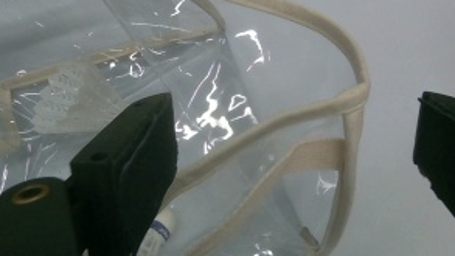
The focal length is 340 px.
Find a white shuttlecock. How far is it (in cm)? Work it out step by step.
Pixel: (79, 103)
Edges: (41, 97), (120, 97)
Apparent size = 120 - 41 = 79 px
Physical size ≈ 5.9 cm
Depth = focal length · physical size / apparent size = 340 · 5.9 / 79 = 25.4 cm
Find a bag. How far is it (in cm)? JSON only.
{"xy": [79, 27], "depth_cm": 31.8}
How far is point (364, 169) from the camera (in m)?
0.344
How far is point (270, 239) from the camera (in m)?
0.297
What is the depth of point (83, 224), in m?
0.066
